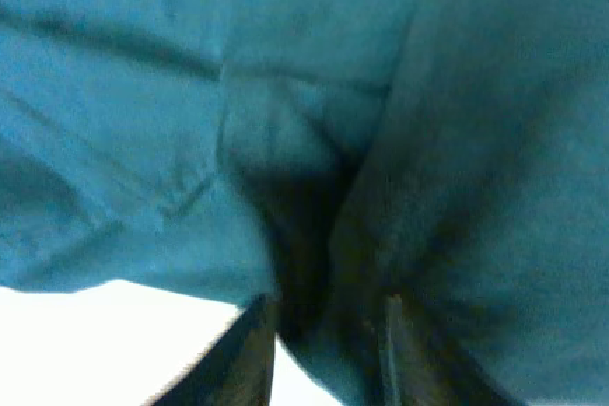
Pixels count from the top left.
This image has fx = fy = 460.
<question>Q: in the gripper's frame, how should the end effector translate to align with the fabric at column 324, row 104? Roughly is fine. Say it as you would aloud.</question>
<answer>Zero centimetres to the left and one centimetre up</answer>
